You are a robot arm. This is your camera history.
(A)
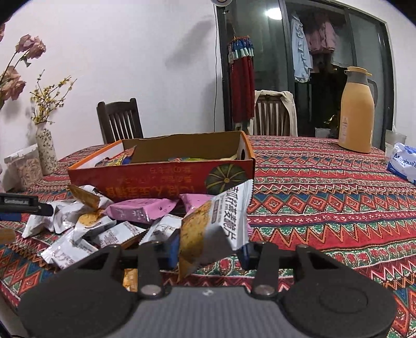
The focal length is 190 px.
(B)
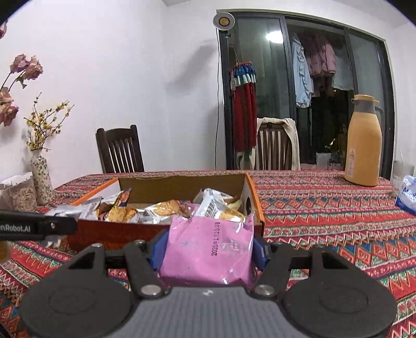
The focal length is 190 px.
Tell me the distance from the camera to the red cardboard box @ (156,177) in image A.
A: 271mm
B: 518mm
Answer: A
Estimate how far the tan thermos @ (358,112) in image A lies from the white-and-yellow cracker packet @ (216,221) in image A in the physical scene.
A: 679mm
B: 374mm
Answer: A
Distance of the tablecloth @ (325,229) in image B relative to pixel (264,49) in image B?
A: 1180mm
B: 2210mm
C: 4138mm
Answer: B
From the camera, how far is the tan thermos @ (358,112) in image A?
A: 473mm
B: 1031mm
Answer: A
